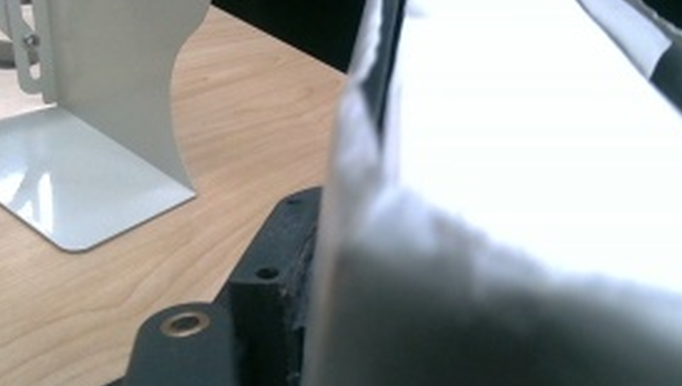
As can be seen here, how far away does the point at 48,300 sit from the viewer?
27.1 cm

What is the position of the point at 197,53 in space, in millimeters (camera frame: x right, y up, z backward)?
(-135, 133, -532)

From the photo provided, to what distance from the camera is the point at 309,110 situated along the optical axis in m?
0.494

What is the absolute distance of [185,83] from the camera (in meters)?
0.478

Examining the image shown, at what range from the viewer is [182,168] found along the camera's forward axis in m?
0.351

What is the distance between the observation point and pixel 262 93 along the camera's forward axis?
1.631 feet

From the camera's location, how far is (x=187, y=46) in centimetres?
53.7

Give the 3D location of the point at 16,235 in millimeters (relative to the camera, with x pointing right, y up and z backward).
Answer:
(-168, -22, -299)

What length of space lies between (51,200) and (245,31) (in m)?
0.341

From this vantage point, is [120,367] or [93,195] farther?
[93,195]

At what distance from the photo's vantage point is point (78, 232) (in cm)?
30.7

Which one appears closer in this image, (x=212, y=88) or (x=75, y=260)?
(x=75, y=260)

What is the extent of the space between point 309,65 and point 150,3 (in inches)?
10.92

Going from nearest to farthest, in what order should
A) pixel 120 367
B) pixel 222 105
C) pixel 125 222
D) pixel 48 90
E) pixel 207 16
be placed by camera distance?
pixel 120 367 < pixel 125 222 < pixel 48 90 < pixel 222 105 < pixel 207 16

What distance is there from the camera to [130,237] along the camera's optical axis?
1.037 feet

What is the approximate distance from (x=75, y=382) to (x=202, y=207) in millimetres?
134

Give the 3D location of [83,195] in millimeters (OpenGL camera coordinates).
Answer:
(-149, -1, -332)

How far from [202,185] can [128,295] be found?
0.105 meters

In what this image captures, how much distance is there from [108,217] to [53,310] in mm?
68

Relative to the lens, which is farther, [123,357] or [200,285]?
[200,285]

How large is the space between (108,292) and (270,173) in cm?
14.9

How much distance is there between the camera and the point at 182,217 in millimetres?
341

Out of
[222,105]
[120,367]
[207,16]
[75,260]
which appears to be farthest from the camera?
[207,16]
